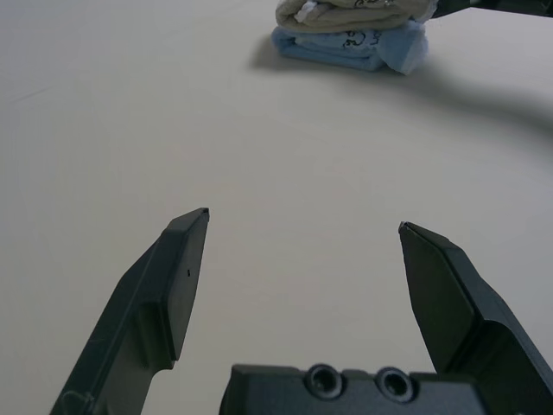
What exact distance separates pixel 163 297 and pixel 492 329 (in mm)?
75

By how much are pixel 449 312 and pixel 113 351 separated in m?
0.080

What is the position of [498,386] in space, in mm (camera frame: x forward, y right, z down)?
(76, 50, 40)

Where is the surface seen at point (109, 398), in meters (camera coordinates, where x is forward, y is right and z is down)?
(0.063, -0.031, 0.035)

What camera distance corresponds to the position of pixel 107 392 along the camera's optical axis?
6.2cm

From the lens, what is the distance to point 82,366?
0.064 m

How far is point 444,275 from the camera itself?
0.092 m

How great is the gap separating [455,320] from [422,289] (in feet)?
0.063

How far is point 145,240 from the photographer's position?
239 millimetres

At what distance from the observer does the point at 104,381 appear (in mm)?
62

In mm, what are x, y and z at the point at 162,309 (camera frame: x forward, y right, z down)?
(78, -26, 23)

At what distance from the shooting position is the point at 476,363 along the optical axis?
82mm

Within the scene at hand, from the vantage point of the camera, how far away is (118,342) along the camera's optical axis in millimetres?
68

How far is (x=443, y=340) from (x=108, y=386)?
81 mm

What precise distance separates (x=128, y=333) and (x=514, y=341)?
8.2 centimetres

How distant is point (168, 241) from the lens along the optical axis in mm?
96

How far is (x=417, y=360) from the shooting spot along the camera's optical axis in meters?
0.184

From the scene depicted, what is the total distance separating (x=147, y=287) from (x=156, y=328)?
0.010m
